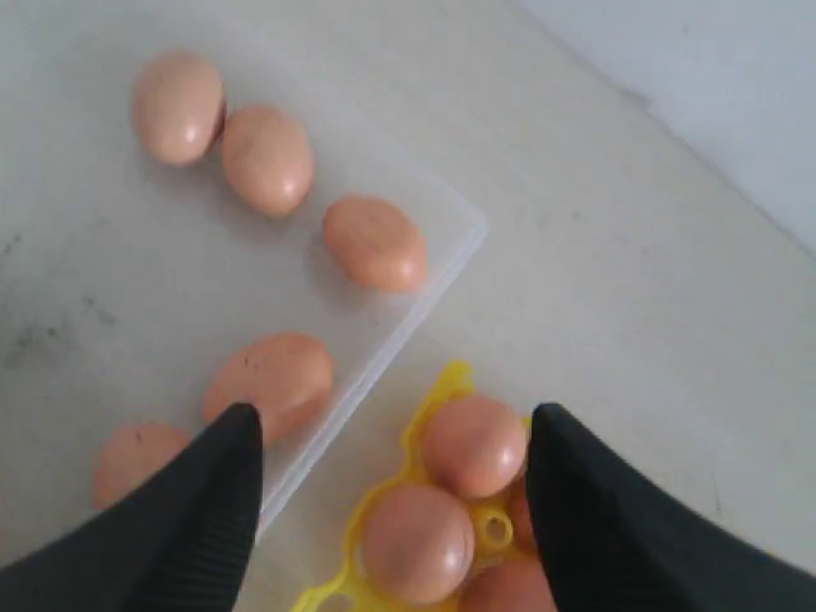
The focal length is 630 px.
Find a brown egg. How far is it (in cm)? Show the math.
Location: (417, 532)
Edge pixels: (371, 512), (466, 575)
Apparent size = sqrt((466 - 371)**2 + (575 - 512)**2) = 114 px
Actual size ~ 4.4 cm
Distance from the camera = focal length * actual size / apparent size = 630 * 4.4 / 114 = 24.3 cm
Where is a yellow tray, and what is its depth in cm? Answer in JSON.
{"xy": [349, 592], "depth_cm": 25.3}
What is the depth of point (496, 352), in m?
0.338
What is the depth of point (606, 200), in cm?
40.8
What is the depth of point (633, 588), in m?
0.079
